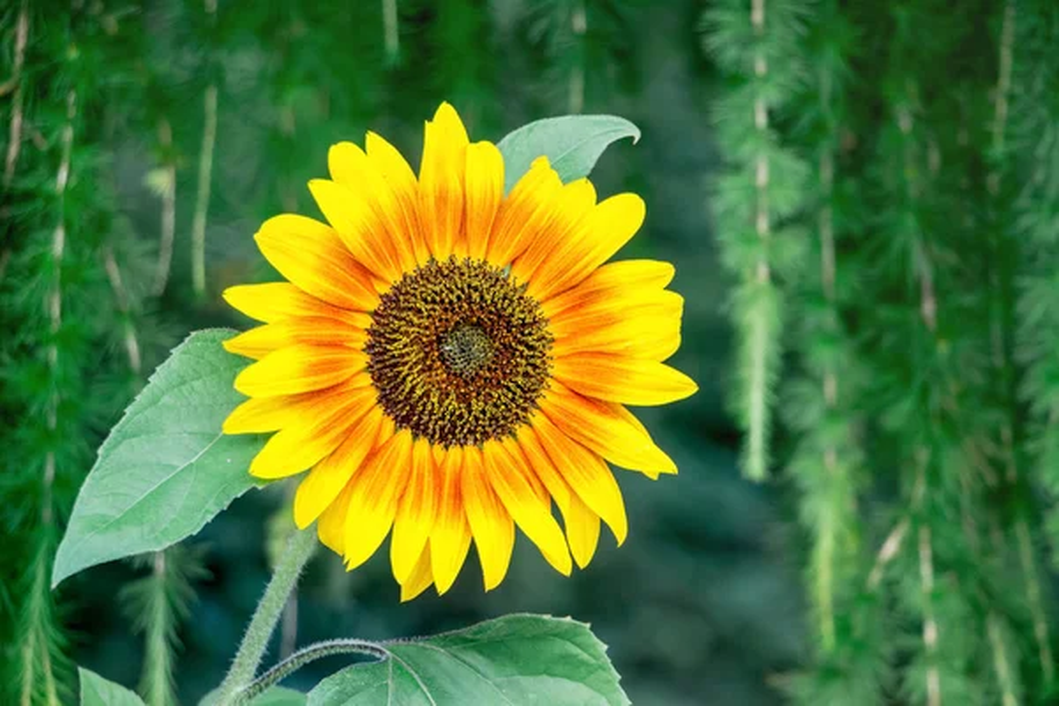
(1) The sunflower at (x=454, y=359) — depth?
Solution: Roughly 58.7 centimeters
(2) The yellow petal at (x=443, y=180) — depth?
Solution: Roughly 56.1 centimeters
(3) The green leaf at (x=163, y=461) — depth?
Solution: Roughly 55.1 centimeters
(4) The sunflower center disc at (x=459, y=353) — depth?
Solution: Roughly 58.6 centimeters
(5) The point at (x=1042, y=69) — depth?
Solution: Roughly 84.0 centimeters
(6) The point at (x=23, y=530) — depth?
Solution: Roughly 77.2 centimeters
